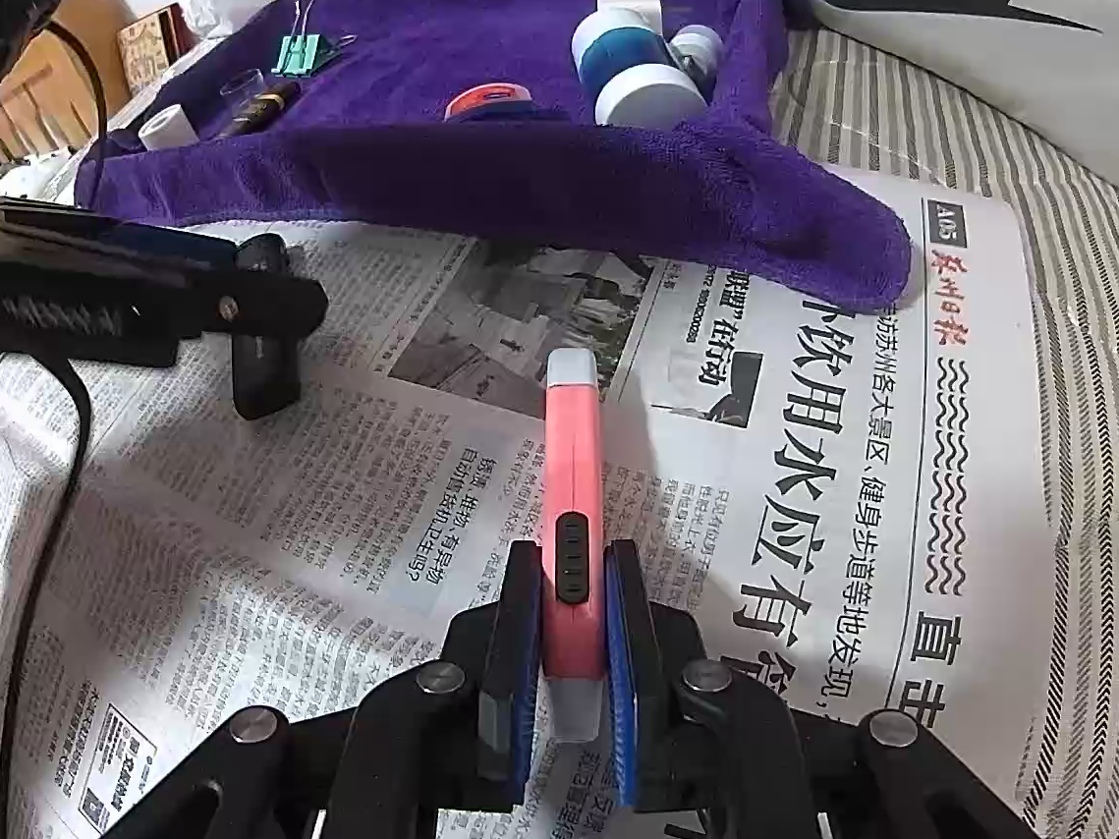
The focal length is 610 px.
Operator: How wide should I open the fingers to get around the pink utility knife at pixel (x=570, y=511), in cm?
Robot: 1.2 cm
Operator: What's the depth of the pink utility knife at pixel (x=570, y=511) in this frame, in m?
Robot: 0.117 m
